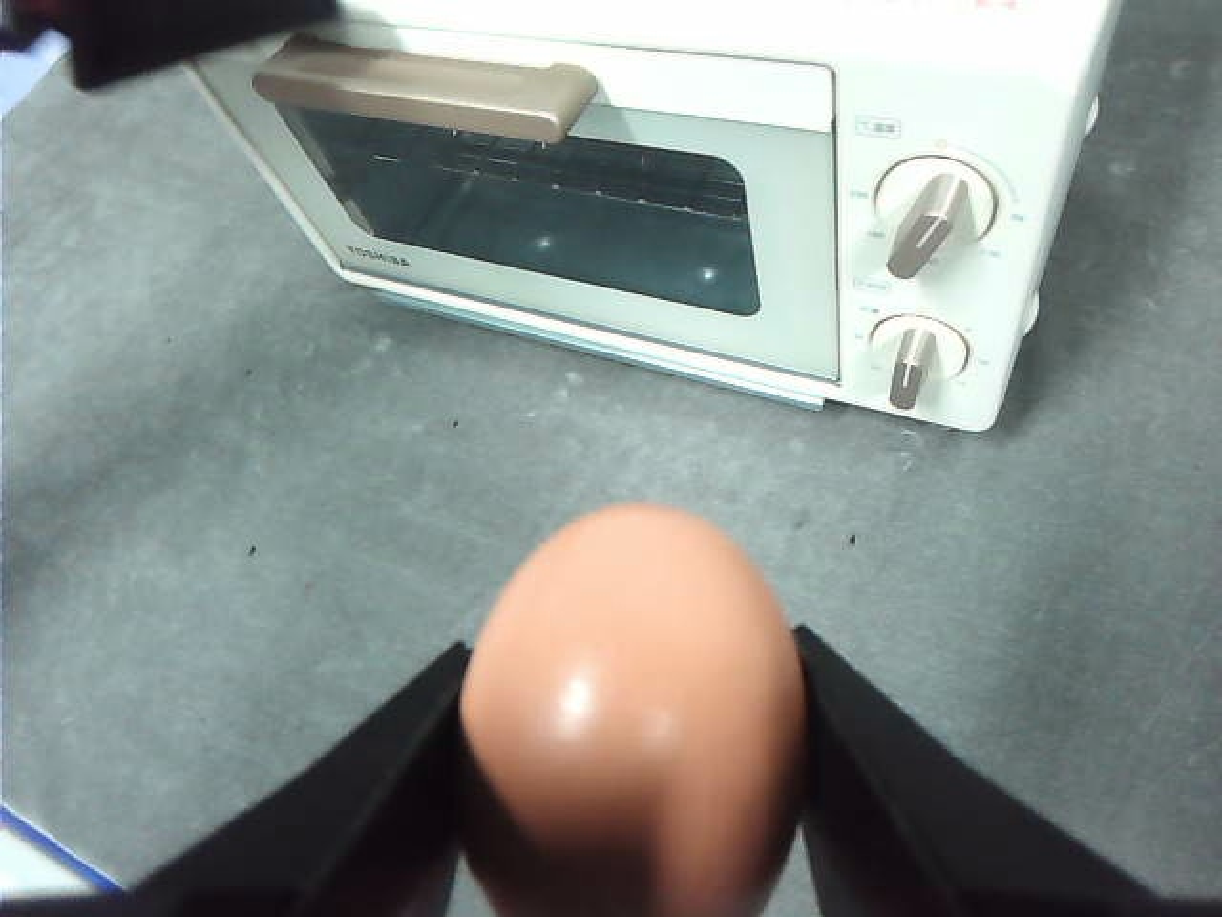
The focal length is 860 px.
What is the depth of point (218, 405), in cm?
50.7
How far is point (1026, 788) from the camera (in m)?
0.32
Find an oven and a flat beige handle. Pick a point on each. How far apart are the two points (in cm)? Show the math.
Oven: at (650, 213), depth ≈ 47.9 cm
Flat beige handle: at (430, 90), depth ≈ 29.6 cm
Difference in the image plane ≈ 8.1 cm
Depth difference = 47.9 - 29.6 = 18.3 cm
Total distance = √(difference in the image plane² + depth difference²) = √(8.1² + 18.3²) = 20.0 cm
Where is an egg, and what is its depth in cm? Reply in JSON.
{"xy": [629, 713], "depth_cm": 8.7}
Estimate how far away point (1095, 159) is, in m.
0.46
